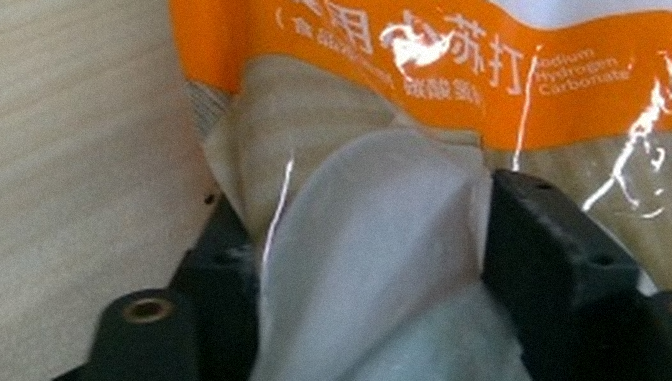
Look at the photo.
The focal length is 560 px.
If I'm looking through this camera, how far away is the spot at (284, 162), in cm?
8.7cm.
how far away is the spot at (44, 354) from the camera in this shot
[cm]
10.3cm.
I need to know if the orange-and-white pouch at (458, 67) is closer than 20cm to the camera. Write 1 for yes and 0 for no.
1
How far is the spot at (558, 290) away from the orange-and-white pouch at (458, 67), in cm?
4.6cm.
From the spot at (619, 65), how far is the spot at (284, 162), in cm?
7.1cm.
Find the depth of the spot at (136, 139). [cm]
12.6cm.
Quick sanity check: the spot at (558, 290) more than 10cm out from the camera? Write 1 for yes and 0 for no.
0
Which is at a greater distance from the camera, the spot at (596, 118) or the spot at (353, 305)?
The spot at (596, 118).
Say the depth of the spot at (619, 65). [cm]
10.9cm.
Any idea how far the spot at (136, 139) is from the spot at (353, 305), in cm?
7.2cm.
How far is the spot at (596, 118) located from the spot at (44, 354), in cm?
11.1cm.
